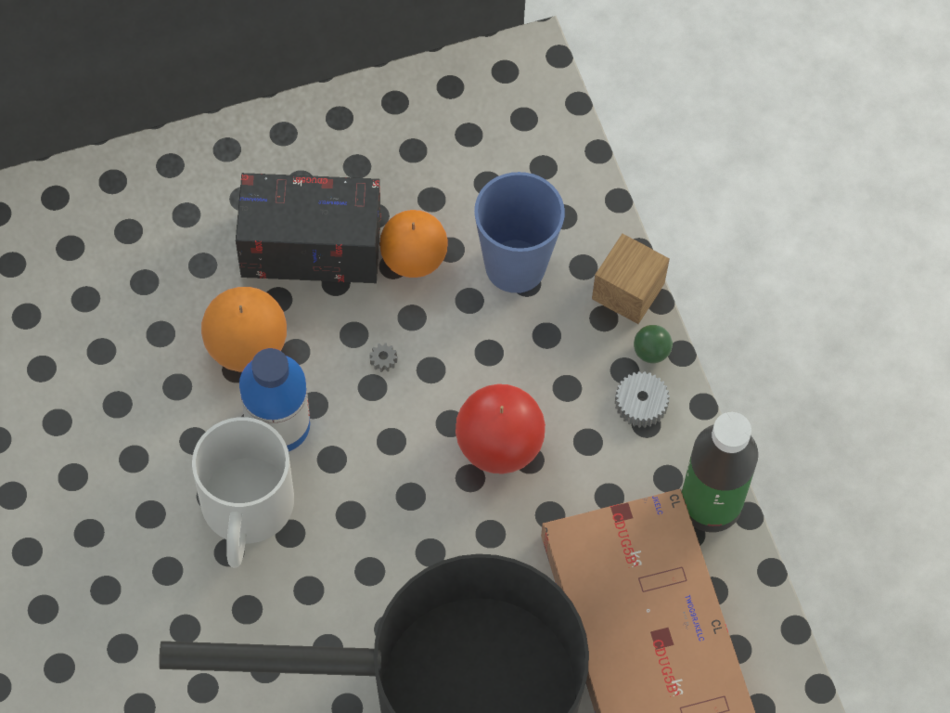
<question>What depth does the camera see the cube at pixel (630,278) at?</question>
<answer>2.09 m</answer>
<question>Has the gear at pixel (381,362) got more than 1.4 m of space between it and the camera?</question>
<answer>yes</answer>
<question>What's the camera's distance to the bottle at pixel (276,395)?</question>
<answer>1.98 m</answer>
<question>What depth would a depth sensor at the camera report for the point at (728,203)?</question>
<answer>3.13 m</answer>
<question>What's the range from the camera to the point at (55,213)?</question>
<answer>2.16 m</answer>
<question>What's the range from the camera to the point at (414,381)?</question>
<answer>2.10 m</answer>
<question>Tell me the distance between the camera and the point at (533,510).</question>
<answer>2.05 m</answer>
